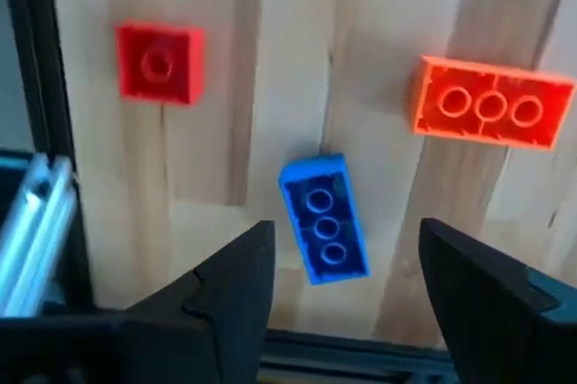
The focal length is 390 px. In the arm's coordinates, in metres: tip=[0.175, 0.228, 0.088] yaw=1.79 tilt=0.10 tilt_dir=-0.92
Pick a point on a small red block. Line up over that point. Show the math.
Small red block: pixel (159, 64)
Going straight down, the gripper lands at: (354, 129)
Offset right in the image ~ -0.087 m
Offset up in the image ~ 0.035 m
Image right, in the arm's axes = (cos(yaw), sin(yaw)) = (cos(1.79), sin(1.79)) = (-0.217, 0.976)
Image up, in the arm's axes = (-sin(yaw), cos(yaw)) = (-0.976, -0.217)
Move = offset right * image right + offset up * image up = -0.087 * (-0.217, 0.976) + 0.035 * (-0.976, -0.217) = (-0.015, -0.093) m
Goal = tip + move = (0.175, 0.228) + (-0.015, -0.093) = (0.160, 0.135) m
Distance to move = sqrt((-0.015)**2 + (-0.093)**2) = 0.094 m
Lined up already (within 0.02 m)? 0.094 >= 0.02, so no
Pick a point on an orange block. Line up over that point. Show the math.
Orange block: pixel (494, 102)
Going straight down, the gripper lands at: (354, 129)
Offset right in the image ~ 0.060 m
Offset up in the image ~ 0.019 m
Image right, in the arm's axes = (cos(yaw), sin(yaw)) = (cos(1.79), sin(1.79)) = (-0.217, 0.976)
Image up, in the arm's axes = (-sin(yaw), cos(yaw)) = (-0.976, -0.217)
Move = offset right * image right + offset up * image up = 0.060 * (-0.217, 0.976) + 0.019 * (-0.976, -0.217) = (-0.032, 0.054) m
Goal = tip + move = (0.175, 0.228) + (-0.032, 0.054) = (0.143, 0.282) m
Distance to move = sqrt((-0.032)**2 + 0.054**2) = 0.063 m
Lined up already (within 0.02 m)? 0.063 >= 0.02, so no
